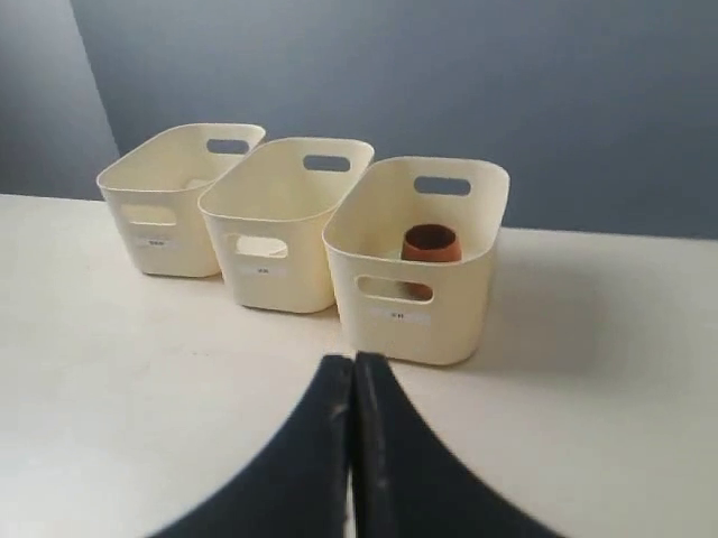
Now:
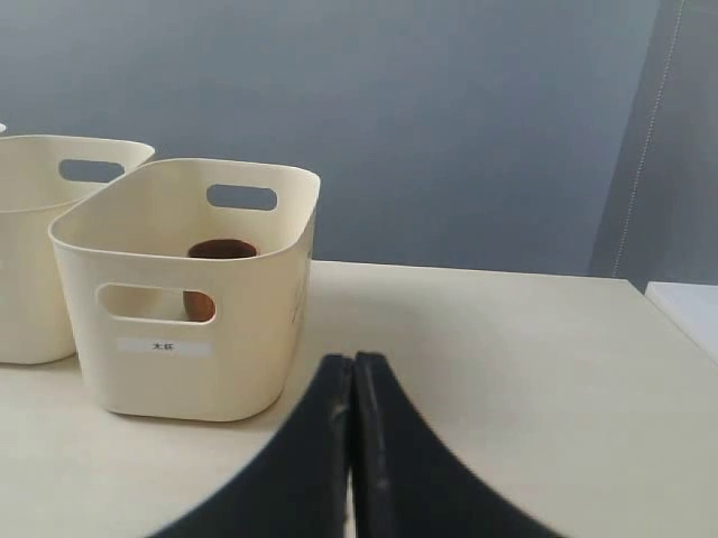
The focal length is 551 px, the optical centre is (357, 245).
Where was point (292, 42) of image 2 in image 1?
[481, 16]
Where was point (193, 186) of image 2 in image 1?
[404, 180]
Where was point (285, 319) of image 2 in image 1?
[480, 299]
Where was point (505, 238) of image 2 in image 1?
[697, 191]
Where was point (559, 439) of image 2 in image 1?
[707, 405]
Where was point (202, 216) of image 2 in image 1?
[412, 205]
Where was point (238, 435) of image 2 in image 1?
[443, 375]
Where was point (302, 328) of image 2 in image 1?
[490, 294]
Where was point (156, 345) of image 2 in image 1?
[393, 314]
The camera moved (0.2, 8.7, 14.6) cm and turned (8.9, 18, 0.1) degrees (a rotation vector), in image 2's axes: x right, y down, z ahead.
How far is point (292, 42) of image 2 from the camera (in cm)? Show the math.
Match in image 1: (481, 16)
Lens distortion: small
Corrected for the turn = (481, 16) rotated by (-8.9, -18, -0.1) degrees = (303, 115)
Parallax in y = 115 - 42 = 73 px
Pixels from centre = 115 - 245 = -130 px
Depth = (focal length · move down - pixels from centre · move ahead) / parallax = (551 · 8.7 - (-130) · 14.6) / 73 = (4793.7 - (-1898)) / 73 = 6691.7 / 73 = 91.7 cm
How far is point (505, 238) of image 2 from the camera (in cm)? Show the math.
Match in image 1: (697, 191)
Lens distortion: small
Corrected for the turn = (697, 191) rotated by (-8.9, -18, -0.1) degrees = (490, 278)
Parallax in y = 278 - 238 = 40 px
Pixels from centre = 278 - 245 = 33 px
Depth = (focal length · move down - pixels from centre · move ahead) / parallax = (551 · 8.7 - 33 · 14.6) / 40 = (4793.7 - 481.8) / 40 = 4311.9 / 40 = 107.8 cm
